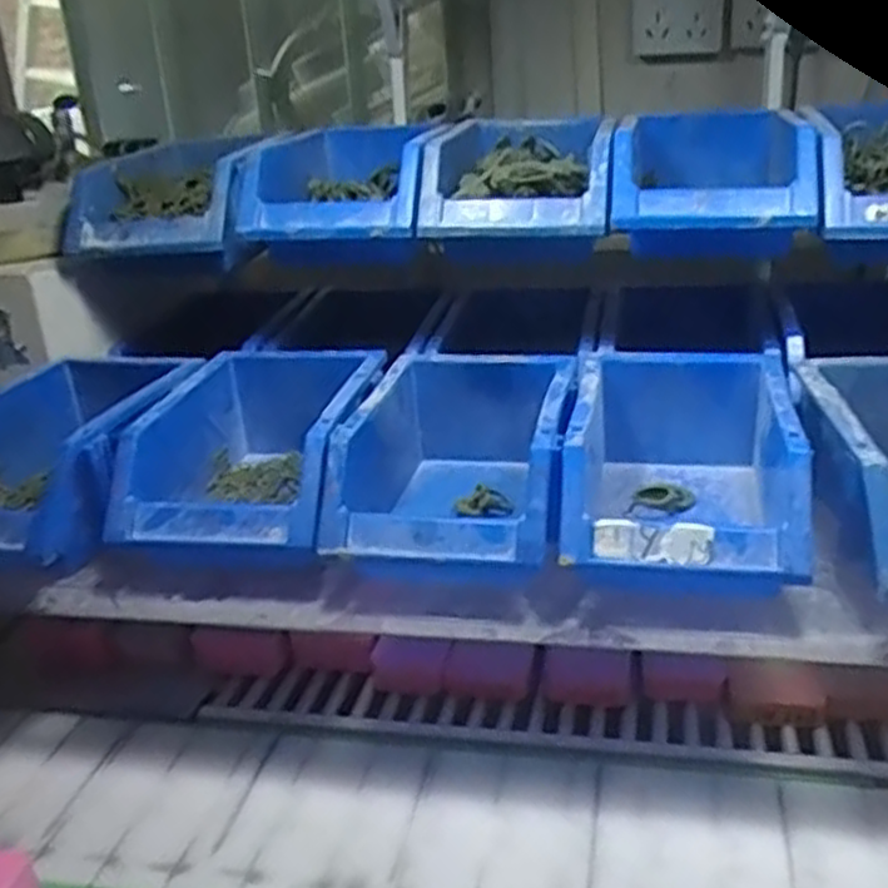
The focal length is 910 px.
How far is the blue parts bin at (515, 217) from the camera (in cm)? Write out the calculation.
Edge pixels: (420, 189), (608, 189)
Physical size ≈ 13.4 cm
Size in the image = 608 − 420 = 188 px
Distance = focal length × physical size ÷ size in the image = 910 × 13.4 ÷ 188 = 64.9 cm
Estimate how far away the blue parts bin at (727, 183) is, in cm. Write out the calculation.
Edge pixels: (611, 183), (819, 183)
Physical size ≈ 14.3 cm
Size in the image = 819 − 611 = 208 px
Distance = focal length × physical size ÷ size in the image = 910 × 14.3 ÷ 208 = 62.6 cm
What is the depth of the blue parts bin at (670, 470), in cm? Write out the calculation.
Edge pixels: (561, 470), (812, 470)
Physical size ≈ 14.4 cm
Size in the image = 812 − 561 = 251 px
Distance = focal length × physical size ÷ size in the image = 910 × 14.4 ÷ 251 = 52.2 cm
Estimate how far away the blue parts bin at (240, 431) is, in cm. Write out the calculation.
Edge pixels: (105, 541), (384, 354)
Physical size ≈ 21.3 cm
Size in the image = √((384 − 105)² + (541 − 354)²) = 336 px
Distance = focal length × physical size ÷ size in the image = 910 × 21.3 ÷ 336 = 57.7 cm
